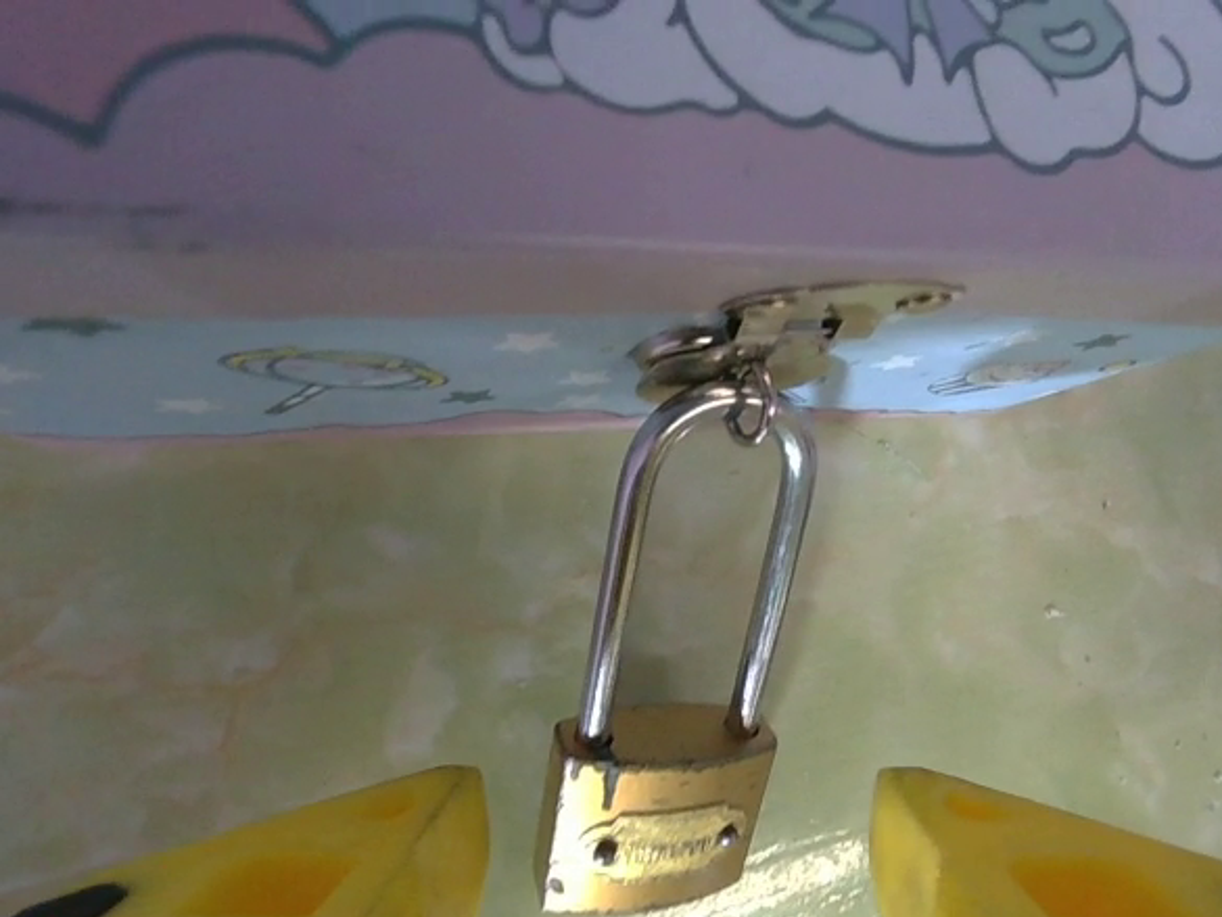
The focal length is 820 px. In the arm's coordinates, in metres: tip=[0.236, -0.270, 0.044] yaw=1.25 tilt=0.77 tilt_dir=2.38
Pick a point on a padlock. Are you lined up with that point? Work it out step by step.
Padlock: pixel (659, 832)
Where the gripper would land if it went straight down: (651, 748)
Gap right in the picture ≈ 0.003 m
Gap up in the picture ≈ -0.011 m
Picture right, in the arm's axes = (cos(yaw), sin(yaw)) = (cos(1.25), sin(1.25)) = (0.315, 0.949)
Picture up, in the arm's axes = (-sin(yaw), cos(yaw)) = (-0.949, 0.315)
Move = gap right × picture right + gap up × picture up = 0.003 × (0.315, 0.949) + (-0.011) × (-0.949, 0.315) = (0.011, -0.001) m
New position = tip + move = (0.236, -0.270) + (0.011, -0.001) = (0.247, -0.271) m
Distance to move = √(0.011² + (-0.001)²) = 0.011 m
Lined up (within 0.02 m)? 0.011 < 0.02, so yes
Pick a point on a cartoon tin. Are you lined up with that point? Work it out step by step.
Cartoon tin: pixel (627, 147)
Where the gripper would land if it went straight down: (651, 748)
Gap right in the picture ≈ -0.022 m
Gap up in the picture ≈ 0.045 m
Picture right, in the arm's axes = (cos(yaw), sin(yaw)) = (cos(1.25), sin(1.25)) = (0.315, 0.949)
Picture up, in the arm's axes = (-sin(yaw), cos(yaw)) = (-0.949, 0.315)
Move = gap right × picture right + gap up × picture up = -0.022 × (0.315, 0.949) + 0.045 × (-0.949, 0.315) = (-0.050, -0.007) m
New position = tip + move = (0.236, -0.270) + (-0.050, -0.007) = (0.186, -0.277) m
Distance to move = √((-0.050)² + (-0.007)²) = 0.050 m
Lined up (within 0.02 m)? 0.050 ≥ 0.02, so no
